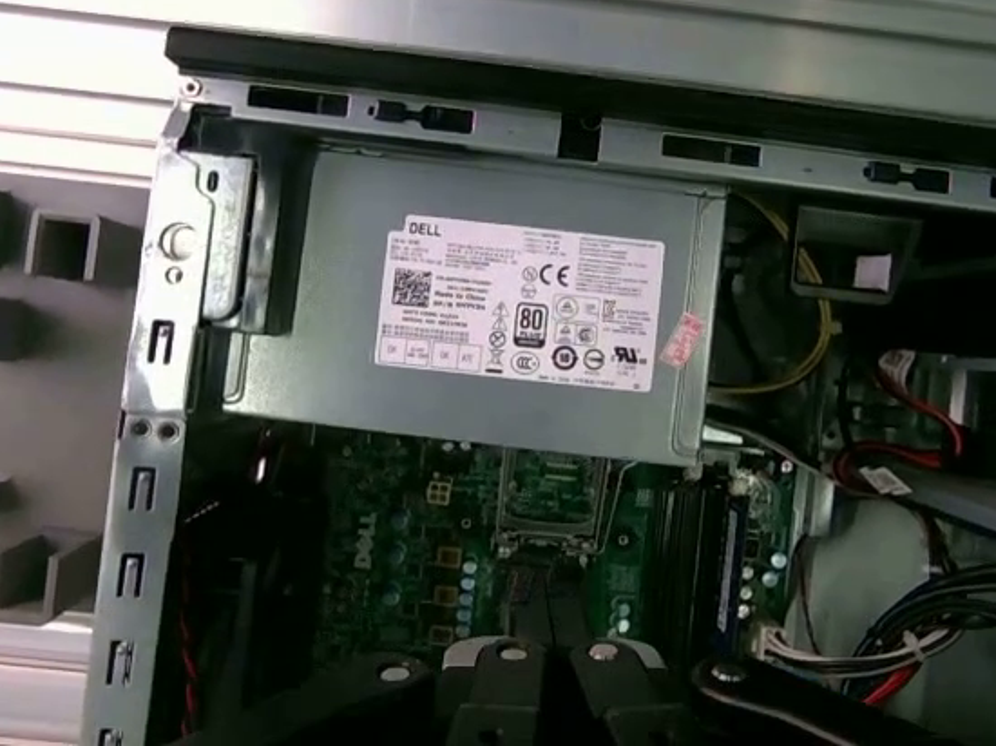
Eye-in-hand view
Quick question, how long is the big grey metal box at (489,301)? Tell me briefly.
Around 11.4 centimeters, longest side.

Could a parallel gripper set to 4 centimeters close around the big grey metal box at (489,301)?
No.

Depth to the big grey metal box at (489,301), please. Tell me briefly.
I'd say 20.1 centimeters.

